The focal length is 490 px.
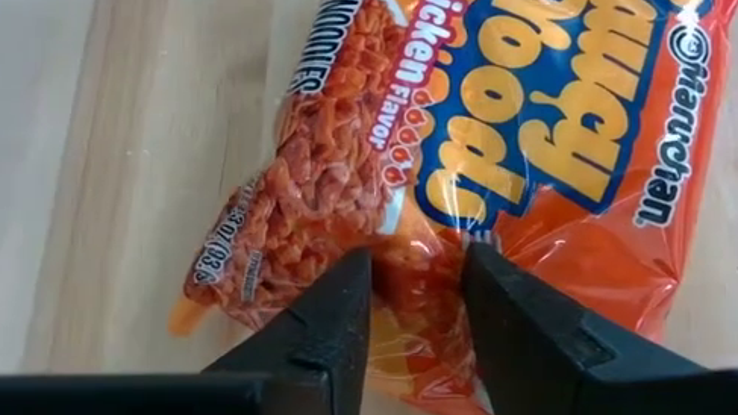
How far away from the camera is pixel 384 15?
103mm

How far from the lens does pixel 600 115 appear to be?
95 millimetres

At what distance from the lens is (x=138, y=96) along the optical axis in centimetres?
13.2

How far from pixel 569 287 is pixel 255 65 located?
0.306 ft

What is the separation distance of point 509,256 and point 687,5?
0.212 ft

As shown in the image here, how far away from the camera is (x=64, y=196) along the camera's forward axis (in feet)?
0.418

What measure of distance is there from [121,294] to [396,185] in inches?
2.84

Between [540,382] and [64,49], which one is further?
[64,49]

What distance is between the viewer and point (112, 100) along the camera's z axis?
13.3 centimetres

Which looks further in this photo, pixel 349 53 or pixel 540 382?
pixel 349 53

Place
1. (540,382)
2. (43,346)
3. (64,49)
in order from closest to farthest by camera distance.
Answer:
(540,382) < (43,346) < (64,49)

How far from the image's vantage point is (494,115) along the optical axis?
0.318 feet

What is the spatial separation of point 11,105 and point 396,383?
12.8 cm

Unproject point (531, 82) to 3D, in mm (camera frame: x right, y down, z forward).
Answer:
(33, -25, 97)

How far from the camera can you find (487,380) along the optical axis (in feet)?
0.309

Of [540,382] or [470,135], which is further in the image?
[470,135]

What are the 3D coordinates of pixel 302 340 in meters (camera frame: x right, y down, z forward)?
(-0.009, 0.018, 0.066)

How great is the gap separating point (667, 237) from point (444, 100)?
0.163ft

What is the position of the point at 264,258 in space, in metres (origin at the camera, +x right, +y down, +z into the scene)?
(-0.020, 0.010, 0.094)

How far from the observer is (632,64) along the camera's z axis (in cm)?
9.7

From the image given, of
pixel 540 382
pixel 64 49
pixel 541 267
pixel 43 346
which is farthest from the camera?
pixel 64 49

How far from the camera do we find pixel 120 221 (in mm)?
124

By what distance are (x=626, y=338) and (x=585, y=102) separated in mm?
49
